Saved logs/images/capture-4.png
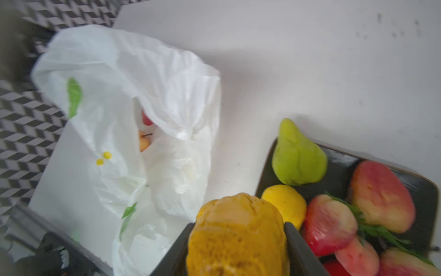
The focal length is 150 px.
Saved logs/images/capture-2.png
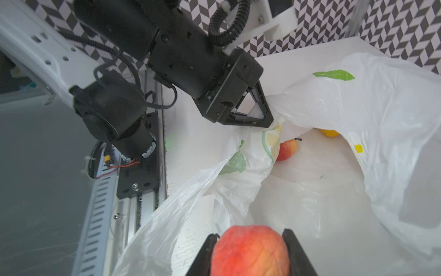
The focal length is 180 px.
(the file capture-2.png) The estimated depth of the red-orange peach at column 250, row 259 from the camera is seven centimetres.
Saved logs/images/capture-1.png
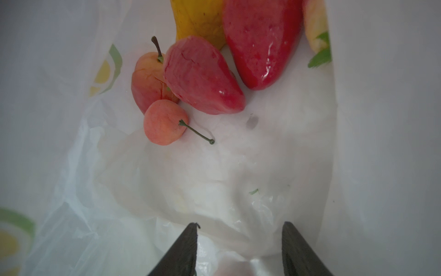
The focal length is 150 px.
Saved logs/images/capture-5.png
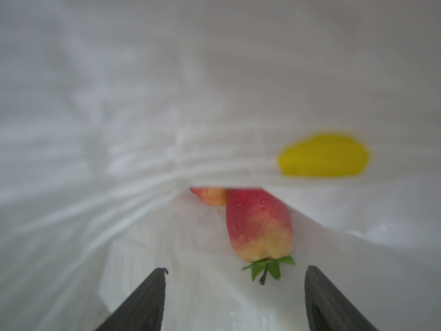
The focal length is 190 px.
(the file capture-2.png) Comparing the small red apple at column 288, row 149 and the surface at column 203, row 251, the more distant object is the small red apple at column 288, row 149.
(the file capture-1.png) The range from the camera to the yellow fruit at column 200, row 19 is twelve centimetres.
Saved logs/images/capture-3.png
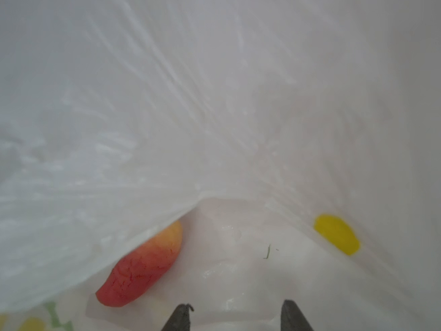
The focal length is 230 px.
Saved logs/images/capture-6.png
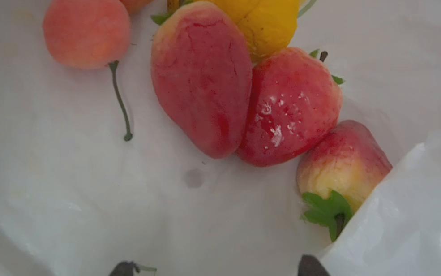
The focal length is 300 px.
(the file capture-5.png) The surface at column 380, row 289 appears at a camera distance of thirteen centimetres.
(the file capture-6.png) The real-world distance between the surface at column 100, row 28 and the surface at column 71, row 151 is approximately six centimetres.
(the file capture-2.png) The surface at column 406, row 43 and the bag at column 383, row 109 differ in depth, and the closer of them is the bag at column 383, row 109.
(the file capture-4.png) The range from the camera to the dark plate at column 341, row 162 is twenty-two centimetres.
